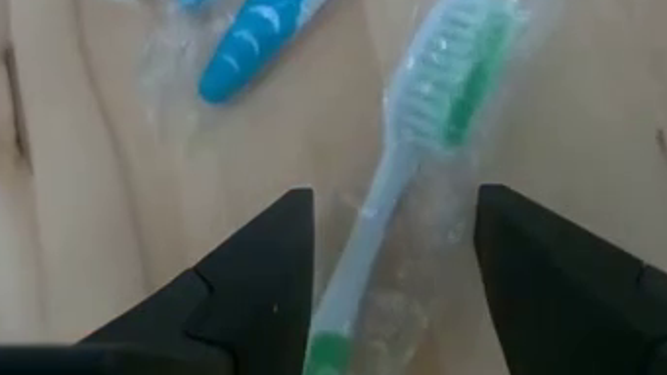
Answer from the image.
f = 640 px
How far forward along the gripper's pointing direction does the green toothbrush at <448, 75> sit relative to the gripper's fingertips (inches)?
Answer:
Around 0.3 in.
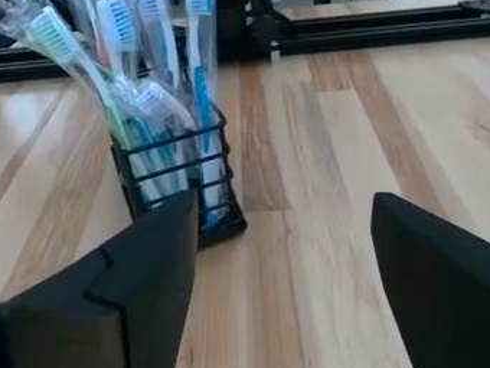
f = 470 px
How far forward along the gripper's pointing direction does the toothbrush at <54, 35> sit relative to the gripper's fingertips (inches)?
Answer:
Around 6.4 in.
